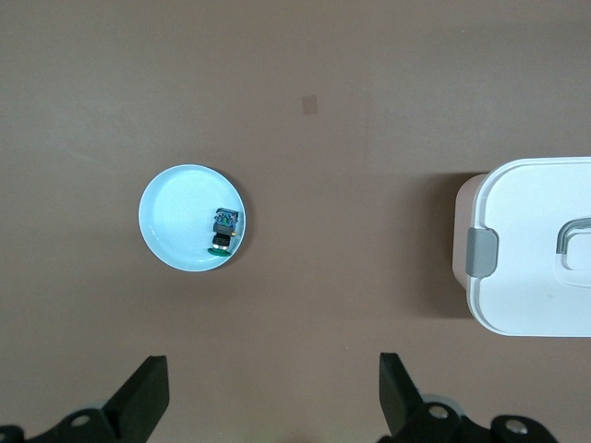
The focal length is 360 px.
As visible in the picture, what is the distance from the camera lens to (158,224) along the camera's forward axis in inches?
24.46

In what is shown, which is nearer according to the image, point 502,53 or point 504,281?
point 504,281

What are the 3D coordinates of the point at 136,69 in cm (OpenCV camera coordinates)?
(-26.7, -25.7, 58.4)

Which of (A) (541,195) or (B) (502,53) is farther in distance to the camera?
(B) (502,53)

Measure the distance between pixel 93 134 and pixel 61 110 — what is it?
0.066 metres

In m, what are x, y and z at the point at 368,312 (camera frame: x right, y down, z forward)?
(0.125, 0.154, 0.635)

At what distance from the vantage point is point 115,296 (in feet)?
2.137

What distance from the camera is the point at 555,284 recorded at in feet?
1.506

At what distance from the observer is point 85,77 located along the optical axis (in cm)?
59.0

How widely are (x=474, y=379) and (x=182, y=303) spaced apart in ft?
1.801

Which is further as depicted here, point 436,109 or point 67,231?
point 67,231

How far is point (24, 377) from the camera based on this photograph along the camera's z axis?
687 millimetres

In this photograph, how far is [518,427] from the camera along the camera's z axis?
0.305 ft

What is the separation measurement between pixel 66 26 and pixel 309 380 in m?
0.736

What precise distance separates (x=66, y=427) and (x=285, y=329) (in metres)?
0.564

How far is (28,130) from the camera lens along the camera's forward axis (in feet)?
1.996

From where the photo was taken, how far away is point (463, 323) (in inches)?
24.81
